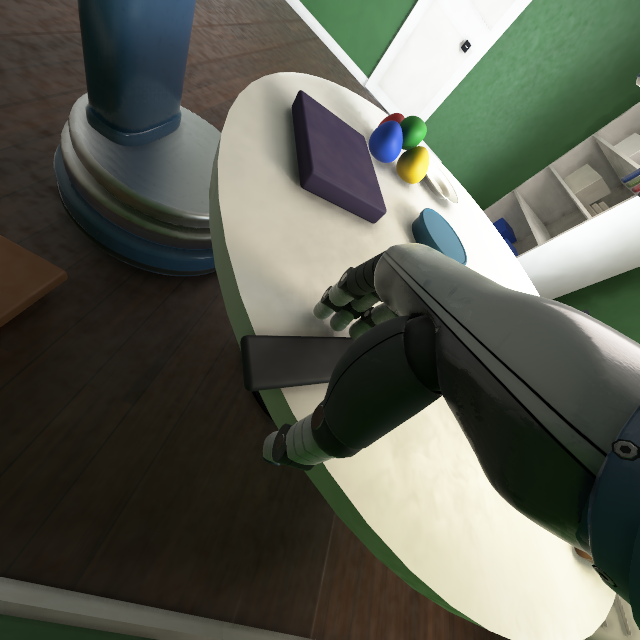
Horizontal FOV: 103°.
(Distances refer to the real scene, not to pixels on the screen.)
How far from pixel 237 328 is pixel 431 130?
15.444 feet

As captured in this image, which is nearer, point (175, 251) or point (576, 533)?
point (576, 533)

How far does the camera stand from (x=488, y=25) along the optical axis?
281.6 cm

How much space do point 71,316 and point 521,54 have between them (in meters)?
4.878

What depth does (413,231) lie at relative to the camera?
54.9 centimetres

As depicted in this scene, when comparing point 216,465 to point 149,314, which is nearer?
point 216,465

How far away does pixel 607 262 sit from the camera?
278.1cm

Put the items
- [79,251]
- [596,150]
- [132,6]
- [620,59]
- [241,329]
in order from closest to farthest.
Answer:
[241,329] < [132,6] < [79,251] < [620,59] < [596,150]

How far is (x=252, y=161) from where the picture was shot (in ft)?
1.128

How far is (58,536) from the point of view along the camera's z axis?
22.39 inches

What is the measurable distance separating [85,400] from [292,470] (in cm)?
66.4

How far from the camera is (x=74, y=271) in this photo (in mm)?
786

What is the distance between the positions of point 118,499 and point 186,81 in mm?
2012

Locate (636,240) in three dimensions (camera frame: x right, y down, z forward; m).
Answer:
(3.200, -0.804, 2.557)

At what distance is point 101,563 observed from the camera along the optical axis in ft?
1.926

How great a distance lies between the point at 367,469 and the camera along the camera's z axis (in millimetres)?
250

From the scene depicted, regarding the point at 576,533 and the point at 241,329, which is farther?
the point at 241,329

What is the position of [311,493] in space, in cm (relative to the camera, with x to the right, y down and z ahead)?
(-3.1, 62.7, 91.4)

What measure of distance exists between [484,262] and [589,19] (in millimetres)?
4223

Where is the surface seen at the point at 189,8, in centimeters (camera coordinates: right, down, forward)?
(-32.0, -76.3, 61.9)

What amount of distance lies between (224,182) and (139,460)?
77.7cm

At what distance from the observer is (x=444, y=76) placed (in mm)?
3195

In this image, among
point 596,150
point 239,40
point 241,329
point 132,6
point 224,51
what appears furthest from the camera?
point 596,150
